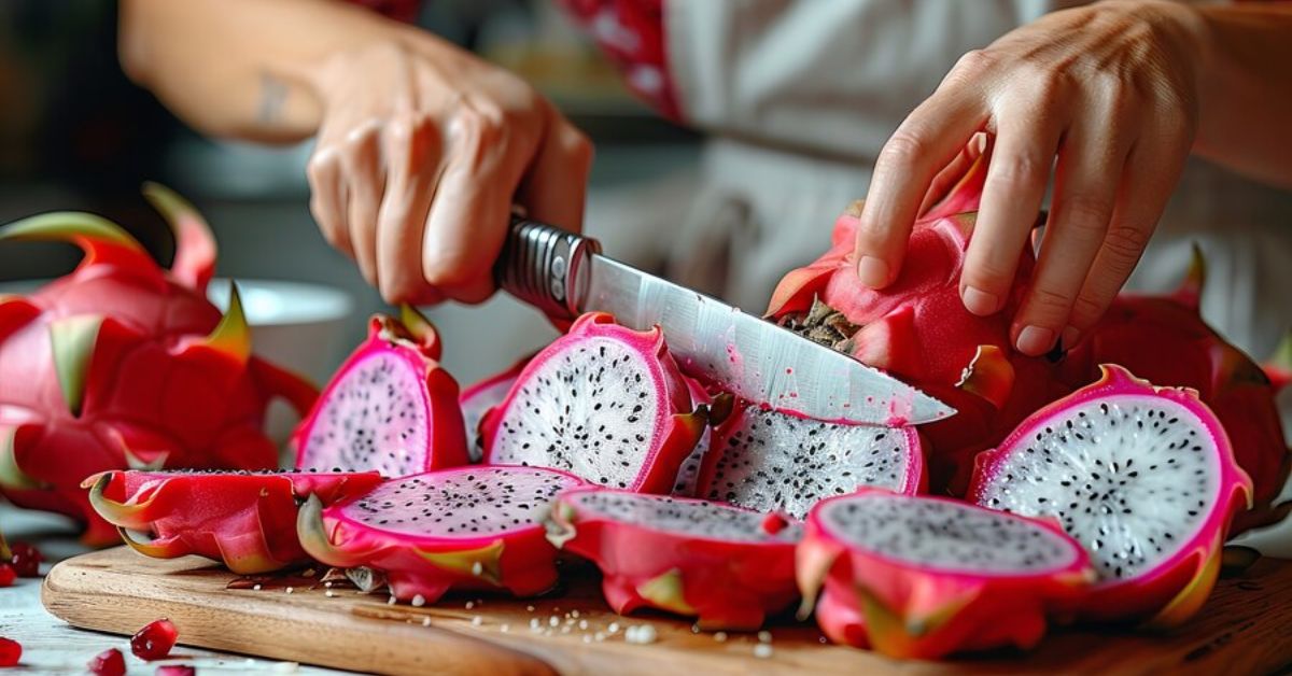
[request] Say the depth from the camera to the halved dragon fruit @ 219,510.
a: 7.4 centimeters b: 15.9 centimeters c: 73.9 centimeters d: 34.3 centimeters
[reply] c
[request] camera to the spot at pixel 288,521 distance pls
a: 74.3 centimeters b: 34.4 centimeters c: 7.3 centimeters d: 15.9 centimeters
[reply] a
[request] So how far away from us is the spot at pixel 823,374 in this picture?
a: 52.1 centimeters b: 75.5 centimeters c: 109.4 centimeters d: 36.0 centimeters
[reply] b
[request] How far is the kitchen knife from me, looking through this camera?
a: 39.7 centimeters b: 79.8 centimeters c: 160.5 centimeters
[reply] b
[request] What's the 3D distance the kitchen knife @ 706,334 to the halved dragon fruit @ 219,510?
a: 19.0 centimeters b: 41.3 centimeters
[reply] a
